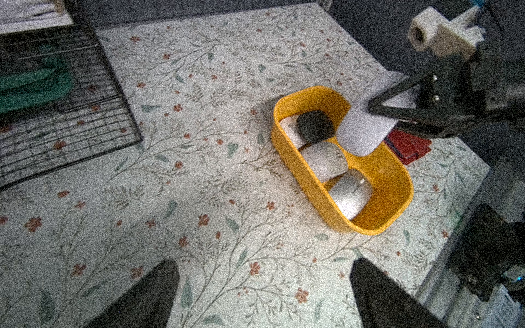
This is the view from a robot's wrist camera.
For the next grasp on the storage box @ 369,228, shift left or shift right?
Right

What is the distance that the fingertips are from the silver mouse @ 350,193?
256 millimetres

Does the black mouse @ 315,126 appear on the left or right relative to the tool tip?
Right

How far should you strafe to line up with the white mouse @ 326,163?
Right: 108 millimetres

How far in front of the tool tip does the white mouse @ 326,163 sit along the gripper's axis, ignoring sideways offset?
214 millimetres

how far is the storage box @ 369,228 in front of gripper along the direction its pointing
132 millimetres

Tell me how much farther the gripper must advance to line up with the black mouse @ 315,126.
258 millimetres

